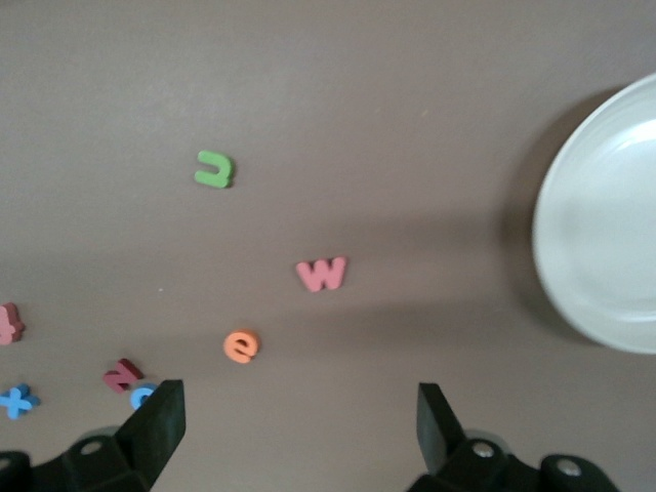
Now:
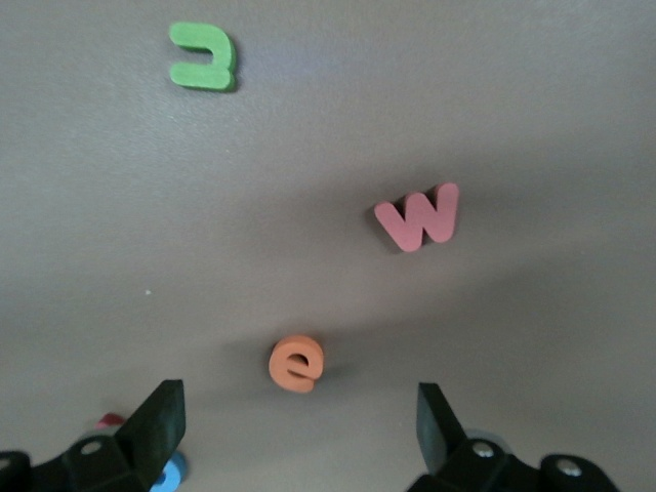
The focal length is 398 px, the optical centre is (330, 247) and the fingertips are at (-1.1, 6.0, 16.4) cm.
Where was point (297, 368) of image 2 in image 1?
[241, 348]
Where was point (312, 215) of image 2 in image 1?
[261, 263]
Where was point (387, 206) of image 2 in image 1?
[304, 264]
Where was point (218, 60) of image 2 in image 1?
[222, 173]
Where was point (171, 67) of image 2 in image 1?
[196, 172]
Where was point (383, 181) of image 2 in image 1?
[305, 250]
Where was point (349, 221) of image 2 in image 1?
[282, 269]
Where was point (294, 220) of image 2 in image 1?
[251, 264]
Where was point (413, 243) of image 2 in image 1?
[316, 287]
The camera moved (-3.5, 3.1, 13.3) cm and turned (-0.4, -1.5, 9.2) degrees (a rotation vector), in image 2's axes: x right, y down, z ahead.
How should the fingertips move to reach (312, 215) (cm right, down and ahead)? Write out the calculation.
Same point in image 1: (261, 263)
Lens distortion: small
Corrected for the turn = (261, 263) rotated by (0.4, 1.5, -9.2) degrees = (275, 270)
Shift in y = 270 - 215 = 55 px
Pixels from centre = 270 - 247 = 23 px
Depth = (focal length × move down - pixels from centre × move ahead) / shift = (398 × 3.1 - 23 × 13.3) / 55 = (1233.8 - 305.9) / 55 = 927.9 / 55 = 16.9 cm
Right of the camera = (x - centre x) × depth / focal length = (312 - 330) × 16.9 / 398 = -0.8 cm
Down from the camera = (y - centre y) × depth / focal length = (215 - 247) × 16.9 / 398 = -1.4 cm
From the fingertips = (right, down, depth) - fingertips = (-0.8, -1.4, 16.9) - (-1.1, 6.0, 16.4) = (0.3, -7.4, 0.5) cm
Between the fingers? no
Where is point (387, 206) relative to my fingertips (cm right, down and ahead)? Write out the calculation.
Same point in image 1: (304, 264)
Lens distortion: small
Corrected for the turn = (304, 264) rotated by (0.4, 1.5, -9.2) degrees = (317, 264)
Shift in x = 317 - 387 = -70 px
Pixels from centre = 317 - 330 = -13 px
Depth = (focal length × move right - pixels from centre × move ahead) / shift = (398 × (-3.5) - (-13) × 13.3) / (-70) = (-1393 - (-172.9)) / (-70) = -1220.1 / (-70) = 17.4 cm
Right of the camera = (x - centre x) × depth / focal length = (387 - 330) × 17.4 / 398 = 2.5 cm
Down from the camera = (y - centre y) × depth / focal length = (206 - 247) × 17.4 / 398 = -1.8 cm
From the fingertips = (right, down, depth) - fingertips = (2.5, -1.8, 17.4) - (-1.1, 6.0, 16.4) = (3.6, -7.8, 1.0) cm
Between the fingers? no
